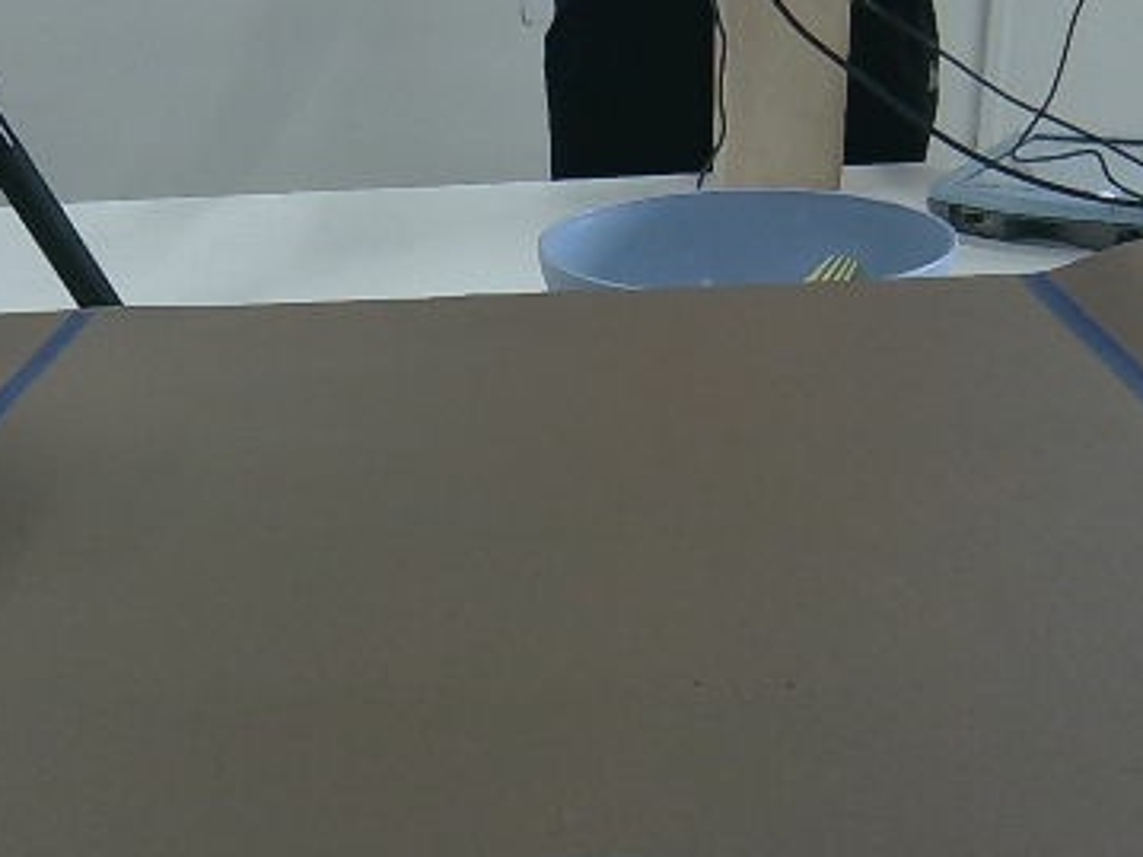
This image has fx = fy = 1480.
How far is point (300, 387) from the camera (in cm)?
54.4
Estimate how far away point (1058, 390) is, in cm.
49.6
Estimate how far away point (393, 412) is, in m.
0.52
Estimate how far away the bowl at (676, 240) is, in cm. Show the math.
Actual size ≈ 19.8 cm
Edge pixels: (538, 245), (949, 228)
Size in the image = √((949 - 538)² + (245 - 228)²) = 411 px
Distance = focal length · actual size / size in the image = 1480 · 19.8 / 411 = 71.3 cm
